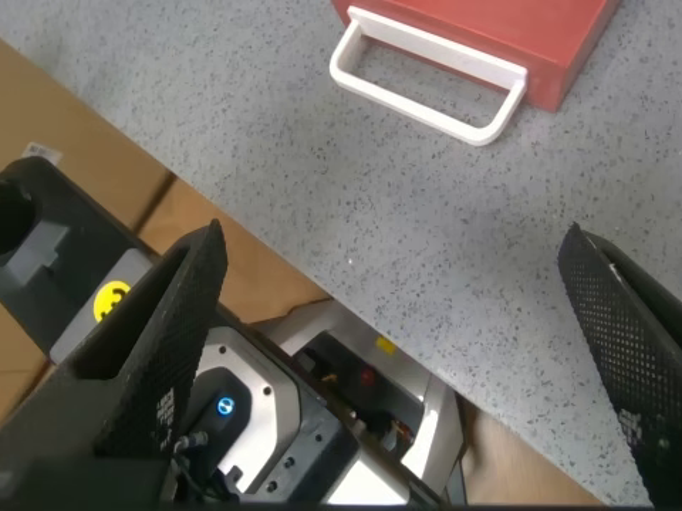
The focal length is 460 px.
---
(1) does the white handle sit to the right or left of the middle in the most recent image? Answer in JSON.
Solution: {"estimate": "right"}
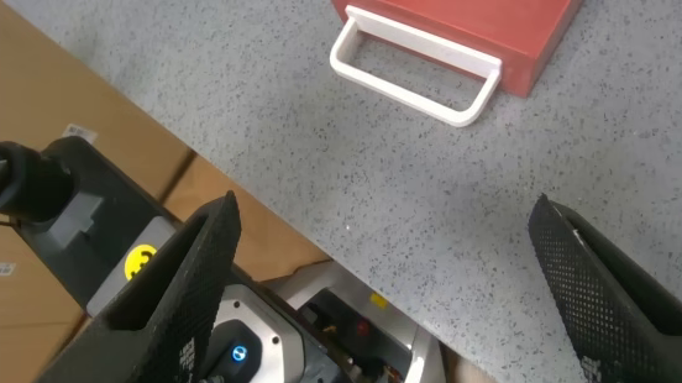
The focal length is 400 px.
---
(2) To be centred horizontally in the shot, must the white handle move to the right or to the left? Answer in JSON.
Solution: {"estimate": "left"}
